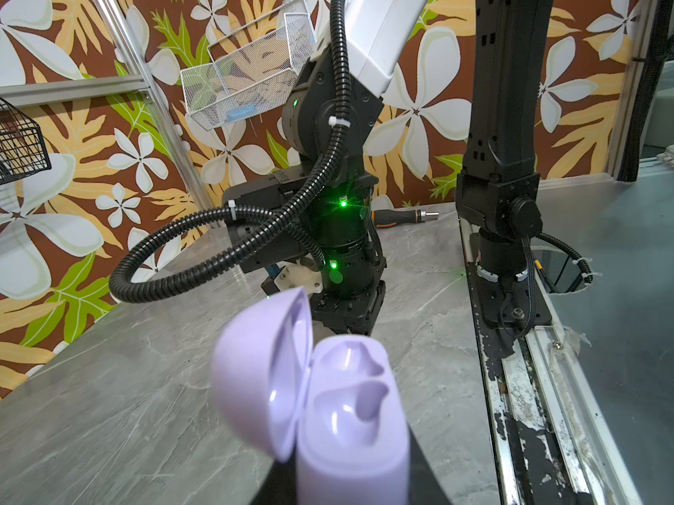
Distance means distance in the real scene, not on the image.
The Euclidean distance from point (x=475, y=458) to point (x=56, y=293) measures 74 cm.
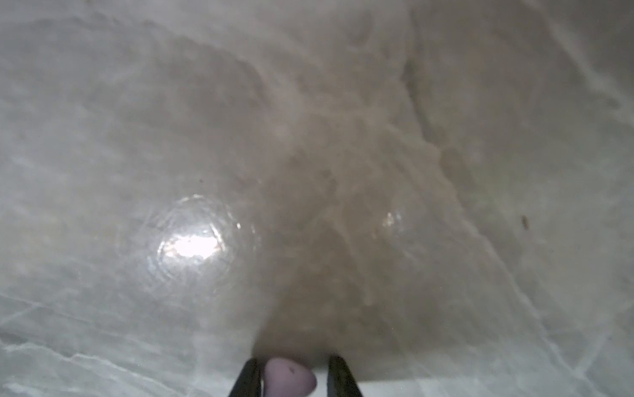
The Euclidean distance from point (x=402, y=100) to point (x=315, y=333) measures 7 cm.
